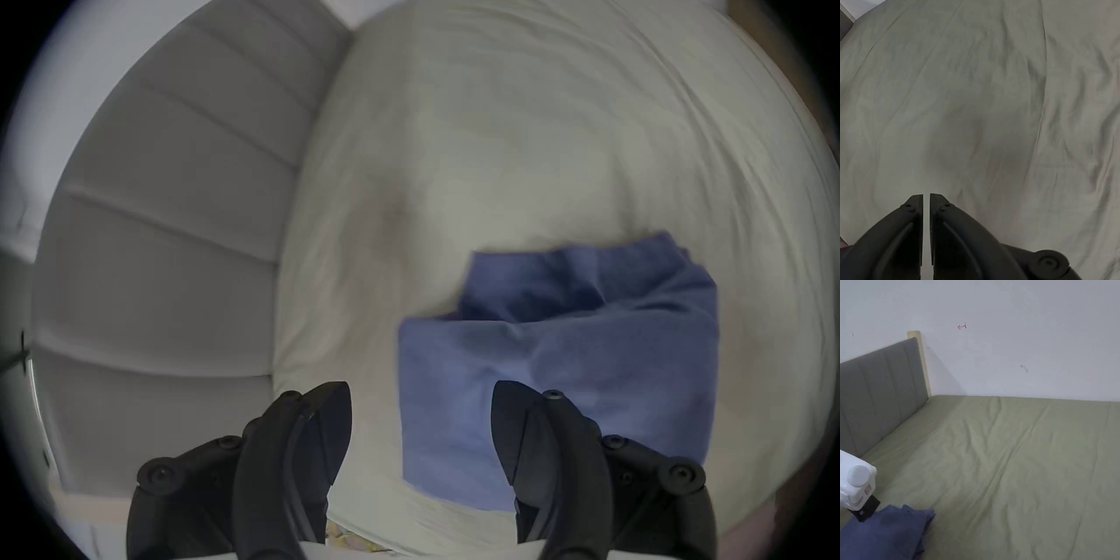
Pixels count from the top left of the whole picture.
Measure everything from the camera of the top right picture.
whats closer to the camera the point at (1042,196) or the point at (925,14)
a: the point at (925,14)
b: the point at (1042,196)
b
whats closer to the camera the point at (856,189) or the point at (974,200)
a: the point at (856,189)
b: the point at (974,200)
b
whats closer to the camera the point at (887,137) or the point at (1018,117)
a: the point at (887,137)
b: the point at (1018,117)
b
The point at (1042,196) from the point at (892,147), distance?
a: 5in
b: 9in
b
